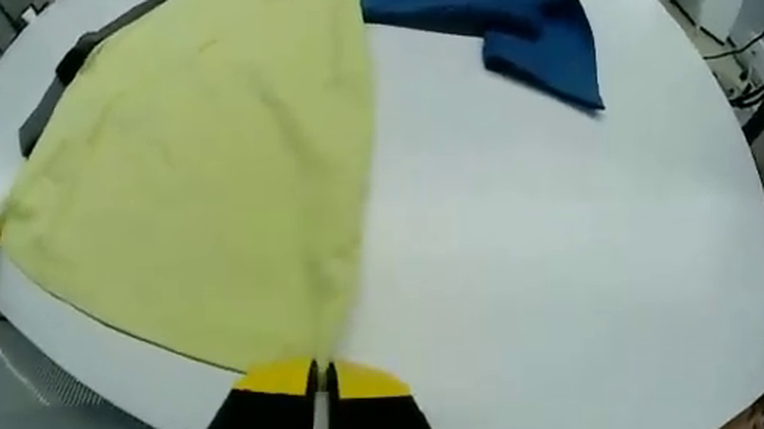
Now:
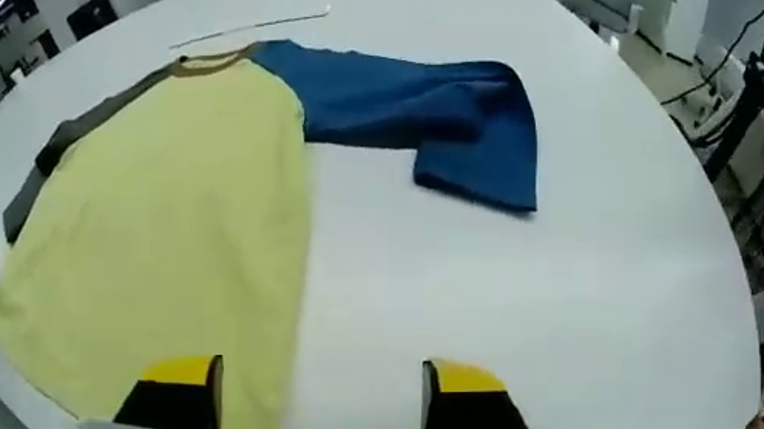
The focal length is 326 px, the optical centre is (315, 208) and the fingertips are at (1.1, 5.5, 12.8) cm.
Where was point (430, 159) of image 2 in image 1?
[498, 46]
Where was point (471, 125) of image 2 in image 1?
[534, 25]
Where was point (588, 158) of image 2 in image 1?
[641, 77]
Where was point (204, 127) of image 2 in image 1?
[249, 14]
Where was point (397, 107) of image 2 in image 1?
out of view
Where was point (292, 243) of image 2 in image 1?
[359, 112]
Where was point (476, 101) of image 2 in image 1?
[536, 4]
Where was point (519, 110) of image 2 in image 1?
[576, 19]
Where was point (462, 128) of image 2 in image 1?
[525, 26]
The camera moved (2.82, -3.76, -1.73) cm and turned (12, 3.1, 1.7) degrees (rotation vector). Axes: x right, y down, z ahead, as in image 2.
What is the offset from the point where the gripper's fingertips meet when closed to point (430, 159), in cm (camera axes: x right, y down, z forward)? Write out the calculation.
Same point in image 1: (498, 46)
Lens distortion: too large to triangulate
Depth ~ 21.2 cm
Right of the camera ~ 7.9 cm
Down from the camera ~ -3.4 cm
From the fingertips = (right, down, depth) - fingertips = (7.9, -3.4, 21.2) - (1.1, 5.5, 12.8) = (6.8, -8.9, 8.4) cm
Between the fingers? no
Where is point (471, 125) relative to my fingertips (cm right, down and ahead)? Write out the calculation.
Same point in image 1: (534, 25)
Lens distortion: too large to triangulate
Depth ~ 22.1 cm
Right of the camera ~ 11.8 cm
Down from the camera ~ -6.3 cm
From the fingertips = (right, down, depth) - fingertips = (11.8, -6.3, 22.1) - (1.1, 5.5, 12.8) = (10.7, -11.8, 9.3) cm
Between the fingers? no
